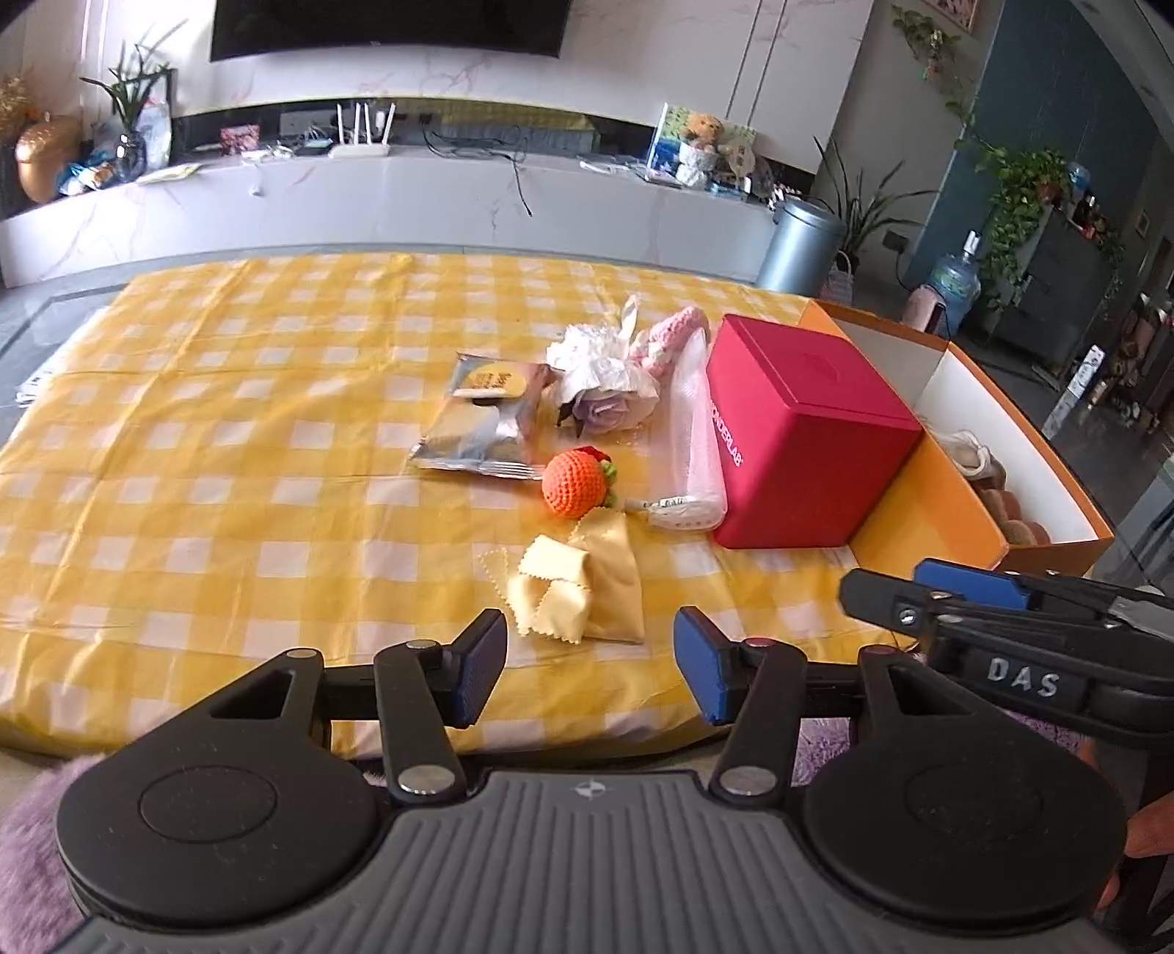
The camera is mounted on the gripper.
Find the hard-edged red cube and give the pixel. (x=799, y=456)
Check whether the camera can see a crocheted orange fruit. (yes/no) yes
